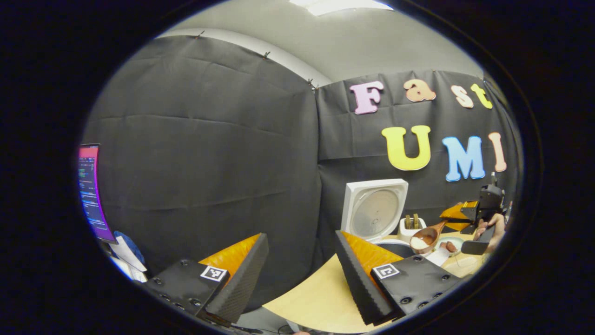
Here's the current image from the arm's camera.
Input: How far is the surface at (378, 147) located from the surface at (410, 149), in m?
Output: 0.237
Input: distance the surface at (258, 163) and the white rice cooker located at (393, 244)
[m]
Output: 0.778
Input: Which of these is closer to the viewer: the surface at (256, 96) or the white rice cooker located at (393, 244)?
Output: white rice cooker located at (393, 244)
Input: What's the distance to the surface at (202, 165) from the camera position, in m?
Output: 0.539
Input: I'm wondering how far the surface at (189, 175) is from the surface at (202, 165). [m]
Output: 0.076
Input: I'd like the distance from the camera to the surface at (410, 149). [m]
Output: 0.754
